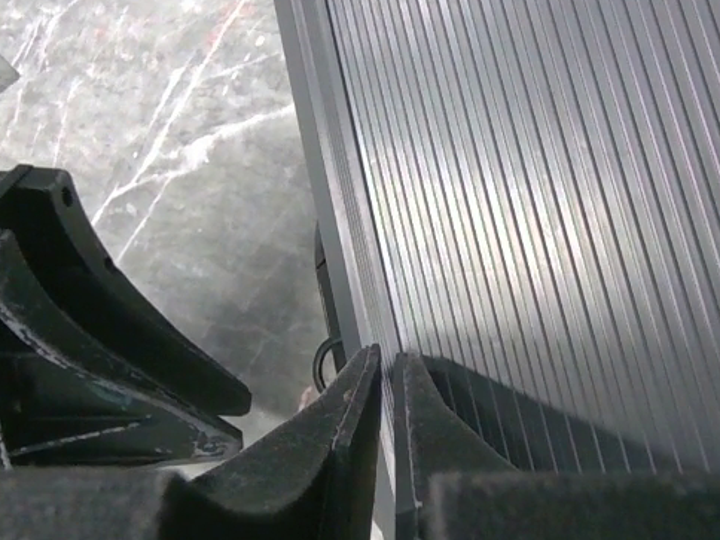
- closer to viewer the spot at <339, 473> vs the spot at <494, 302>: The spot at <339, 473>.
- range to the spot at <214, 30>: 13.1 inches.
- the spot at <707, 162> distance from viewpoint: 4.8 inches.
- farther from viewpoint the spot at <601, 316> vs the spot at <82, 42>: The spot at <82, 42>.
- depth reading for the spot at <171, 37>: 13.7 inches.
